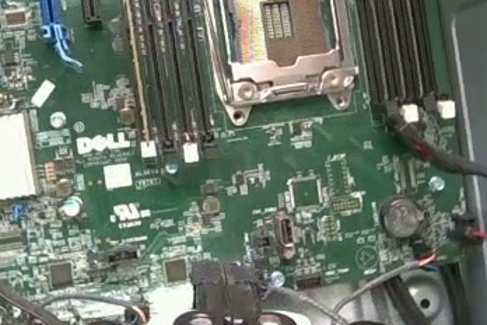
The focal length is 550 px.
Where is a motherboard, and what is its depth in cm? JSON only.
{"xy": [171, 63], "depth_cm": 28.7}
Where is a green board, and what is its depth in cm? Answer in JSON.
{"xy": [311, 161], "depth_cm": 29.7}
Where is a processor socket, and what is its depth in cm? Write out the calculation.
Pixel: (279, 39)
Opposite edges: (209, 30), (346, 10)
Apparent span = sqrt((346 - 209)**2 + (30 - 10)**2) = 138 px
Real span ~ 7.6 cm
Depth = focal length * real span / apparent span = 550 * 7.6 / 138 = 30.3 cm
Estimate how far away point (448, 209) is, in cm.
30.5
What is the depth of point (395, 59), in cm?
29.9
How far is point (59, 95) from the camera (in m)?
0.29
